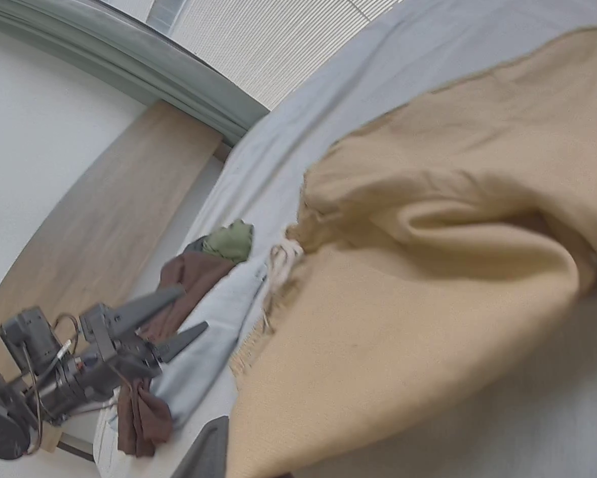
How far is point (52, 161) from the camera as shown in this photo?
28.50 inches

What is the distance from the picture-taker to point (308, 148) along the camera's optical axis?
1.608ft

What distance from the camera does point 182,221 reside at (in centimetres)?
98.7

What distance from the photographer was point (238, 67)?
110.3 cm

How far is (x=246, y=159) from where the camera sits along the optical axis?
874 millimetres

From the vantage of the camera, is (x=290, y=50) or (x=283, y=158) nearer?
(x=283, y=158)

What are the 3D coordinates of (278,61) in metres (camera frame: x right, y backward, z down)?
(-0.049, -1.076, -0.783)

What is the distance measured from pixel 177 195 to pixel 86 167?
1.301 ft

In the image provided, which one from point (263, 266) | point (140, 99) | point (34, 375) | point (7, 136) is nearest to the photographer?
point (34, 375)

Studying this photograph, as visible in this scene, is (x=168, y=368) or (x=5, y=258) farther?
(x=5, y=258)

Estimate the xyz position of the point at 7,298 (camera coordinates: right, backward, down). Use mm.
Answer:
(-871, -467, 147)

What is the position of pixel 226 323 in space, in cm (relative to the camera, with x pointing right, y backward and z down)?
(-8.9, -31.0, 10.6)

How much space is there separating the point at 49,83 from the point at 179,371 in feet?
4.795

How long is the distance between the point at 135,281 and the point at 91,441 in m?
0.572

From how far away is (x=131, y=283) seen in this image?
760 mm

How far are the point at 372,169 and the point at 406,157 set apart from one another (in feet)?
0.111

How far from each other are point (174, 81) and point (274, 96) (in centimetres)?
46.3

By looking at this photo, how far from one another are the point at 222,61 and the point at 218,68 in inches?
1.55

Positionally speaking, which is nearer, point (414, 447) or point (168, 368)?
point (414, 447)

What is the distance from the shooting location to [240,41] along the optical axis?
1010 mm

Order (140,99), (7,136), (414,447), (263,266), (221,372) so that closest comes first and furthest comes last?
1. (414,447)
2. (221,372)
3. (263,266)
4. (7,136)
5. (140,99)

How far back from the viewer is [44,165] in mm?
698

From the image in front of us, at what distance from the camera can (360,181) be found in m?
0.187
